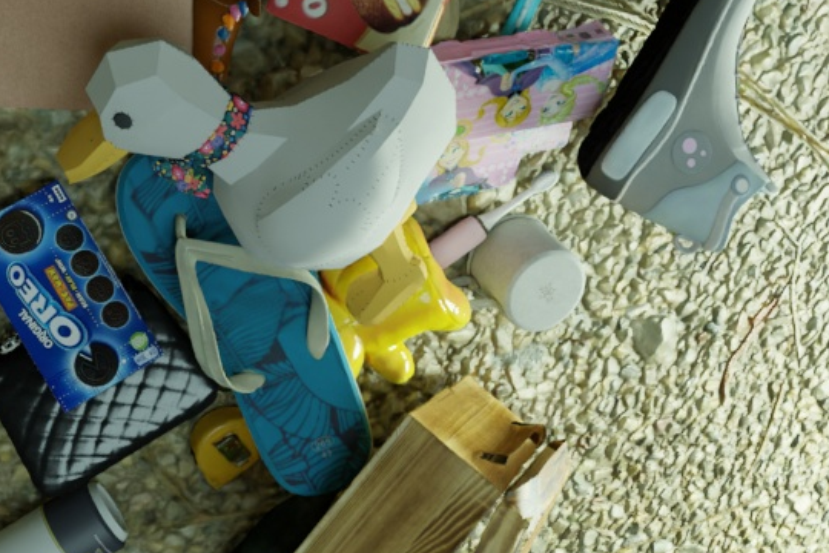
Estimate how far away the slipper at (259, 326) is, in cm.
104.6
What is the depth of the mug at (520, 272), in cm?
121.4
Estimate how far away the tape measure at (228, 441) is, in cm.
119.1
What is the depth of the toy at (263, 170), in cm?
95.9
